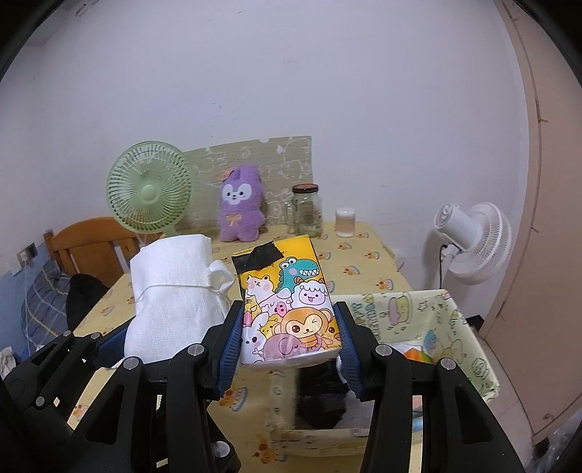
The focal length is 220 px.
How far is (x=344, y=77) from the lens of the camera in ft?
1.68

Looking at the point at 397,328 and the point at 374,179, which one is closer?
the point at 397,328

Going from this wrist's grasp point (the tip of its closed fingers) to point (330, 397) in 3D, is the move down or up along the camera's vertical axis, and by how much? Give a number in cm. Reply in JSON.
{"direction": "down", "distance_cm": 10.3}

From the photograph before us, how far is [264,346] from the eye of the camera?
3.82 inches

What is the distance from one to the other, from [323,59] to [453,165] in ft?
1.88

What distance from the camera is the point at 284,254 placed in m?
0.13

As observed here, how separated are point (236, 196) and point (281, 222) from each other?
187 mm

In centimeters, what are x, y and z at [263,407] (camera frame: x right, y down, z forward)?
(-3.0, 18.4, 21.5)

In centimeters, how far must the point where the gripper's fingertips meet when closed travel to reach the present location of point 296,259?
3.2

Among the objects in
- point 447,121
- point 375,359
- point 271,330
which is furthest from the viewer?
point 447,121

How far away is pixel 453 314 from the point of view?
19.2 cm

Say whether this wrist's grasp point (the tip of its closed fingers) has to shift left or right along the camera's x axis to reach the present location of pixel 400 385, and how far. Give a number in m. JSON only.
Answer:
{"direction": "right", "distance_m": 0.034}

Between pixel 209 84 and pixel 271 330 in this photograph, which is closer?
pixel 271 330

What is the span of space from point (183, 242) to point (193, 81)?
689 mm

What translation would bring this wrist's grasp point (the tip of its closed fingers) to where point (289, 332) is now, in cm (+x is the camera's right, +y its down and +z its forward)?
(-0.1, 0.1, -3.0)

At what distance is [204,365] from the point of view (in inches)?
2.84

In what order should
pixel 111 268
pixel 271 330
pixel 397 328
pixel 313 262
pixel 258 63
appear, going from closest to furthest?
pixel 271 330
pixel 313 262
pixel 397 328
pixel 258 63
pixel 111 268

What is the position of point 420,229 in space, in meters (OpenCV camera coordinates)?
(0.486, -0.079, 0.727)

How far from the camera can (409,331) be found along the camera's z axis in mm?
245

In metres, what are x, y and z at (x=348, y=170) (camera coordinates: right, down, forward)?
(0.184, -0.248, 0.650)

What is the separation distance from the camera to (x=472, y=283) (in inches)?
21.22

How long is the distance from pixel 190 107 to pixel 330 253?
2.023 ft

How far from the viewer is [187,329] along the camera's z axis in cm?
10.9

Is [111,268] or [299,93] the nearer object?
[299,93]

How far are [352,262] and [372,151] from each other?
0.38 m

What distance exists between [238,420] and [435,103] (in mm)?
942

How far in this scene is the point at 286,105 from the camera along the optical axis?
22.15 inches
